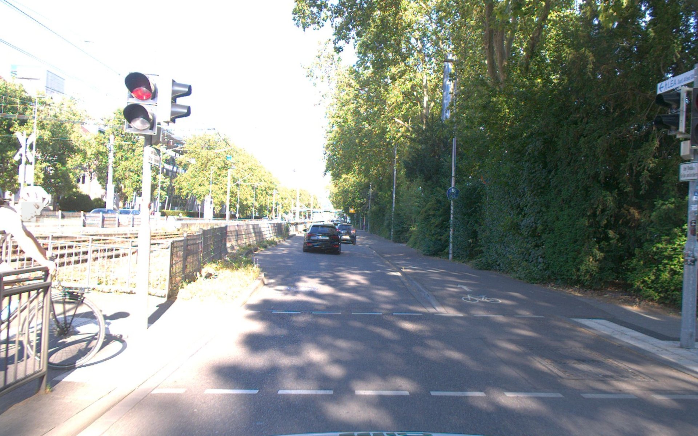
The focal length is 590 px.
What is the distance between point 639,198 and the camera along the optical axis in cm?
1245

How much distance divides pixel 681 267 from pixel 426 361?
7067 mm

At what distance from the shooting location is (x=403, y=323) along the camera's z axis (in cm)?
901

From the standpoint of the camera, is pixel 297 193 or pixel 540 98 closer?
pixel 540 98

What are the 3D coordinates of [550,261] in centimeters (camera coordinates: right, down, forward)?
(485, 112, 1454)

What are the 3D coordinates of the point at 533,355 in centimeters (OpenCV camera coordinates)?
(212, 160, 696)

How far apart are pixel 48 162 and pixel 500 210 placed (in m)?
64.3

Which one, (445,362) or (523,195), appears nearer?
(445,362)

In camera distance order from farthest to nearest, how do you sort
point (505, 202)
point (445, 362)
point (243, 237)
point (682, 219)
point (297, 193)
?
1. point (297, 193)
2. point (243, 237)
3. point (505, 202)
4. point (682, 219)
5. point (445, 362)

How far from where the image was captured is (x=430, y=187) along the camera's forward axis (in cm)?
3080

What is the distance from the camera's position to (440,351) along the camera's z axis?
705 centimetres

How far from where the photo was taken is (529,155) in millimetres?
16864

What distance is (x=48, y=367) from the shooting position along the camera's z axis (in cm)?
536

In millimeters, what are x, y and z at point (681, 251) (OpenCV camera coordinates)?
(6183, 666, 11123)

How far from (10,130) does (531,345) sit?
64.2 meters

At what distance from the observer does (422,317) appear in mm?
9614

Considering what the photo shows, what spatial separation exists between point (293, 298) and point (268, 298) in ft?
1.70

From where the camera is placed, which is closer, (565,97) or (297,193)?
(565,97)

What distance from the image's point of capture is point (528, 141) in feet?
50.2

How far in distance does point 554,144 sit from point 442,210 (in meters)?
13.0

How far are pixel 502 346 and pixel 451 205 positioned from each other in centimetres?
2041

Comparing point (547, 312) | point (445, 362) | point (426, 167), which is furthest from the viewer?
point (426, 167)

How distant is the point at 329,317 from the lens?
948 centimetres
